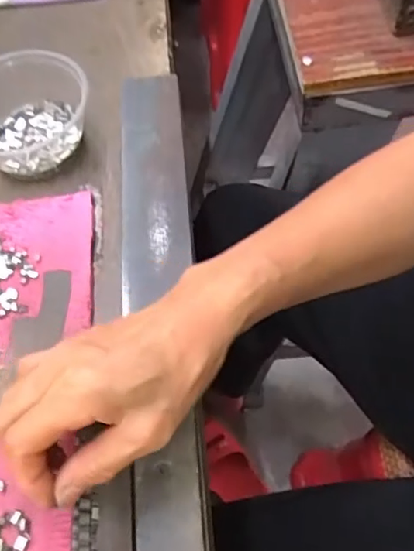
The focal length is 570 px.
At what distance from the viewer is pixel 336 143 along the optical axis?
0.596 metres

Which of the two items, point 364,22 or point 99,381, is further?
point 364,22

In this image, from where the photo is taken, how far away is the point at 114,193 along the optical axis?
1.409ft

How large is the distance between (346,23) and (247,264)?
1.211 ft

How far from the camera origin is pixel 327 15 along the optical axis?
567 millimetres

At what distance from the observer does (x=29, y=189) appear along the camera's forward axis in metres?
0.440

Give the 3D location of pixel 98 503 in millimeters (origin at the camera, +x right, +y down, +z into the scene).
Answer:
(-58, 123, 307)

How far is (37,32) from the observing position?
0.548m

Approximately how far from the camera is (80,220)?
40.7 centimetres

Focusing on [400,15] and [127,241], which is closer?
[127,241]

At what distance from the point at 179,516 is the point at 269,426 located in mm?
752

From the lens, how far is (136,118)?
0.461m

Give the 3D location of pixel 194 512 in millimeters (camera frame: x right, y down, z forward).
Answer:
(-7, 132, 319)

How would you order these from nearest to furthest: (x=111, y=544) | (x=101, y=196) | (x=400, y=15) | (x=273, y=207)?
(x=111, y=544)
(x=101, y=196)
(x=400, y=15)
(x=273, y=207)

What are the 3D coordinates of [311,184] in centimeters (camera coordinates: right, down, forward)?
(11.7, -10.3, 64.5)

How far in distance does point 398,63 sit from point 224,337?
36.6 centimetres

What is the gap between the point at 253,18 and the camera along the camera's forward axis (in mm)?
777

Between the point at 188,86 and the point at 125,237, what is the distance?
1122 millimetres

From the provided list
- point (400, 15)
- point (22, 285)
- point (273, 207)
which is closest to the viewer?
point (22, 285)

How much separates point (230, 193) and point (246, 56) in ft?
1.015

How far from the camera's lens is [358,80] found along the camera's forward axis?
528mm

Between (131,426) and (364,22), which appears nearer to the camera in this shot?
(131,426)

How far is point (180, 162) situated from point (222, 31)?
100.7 centimetres
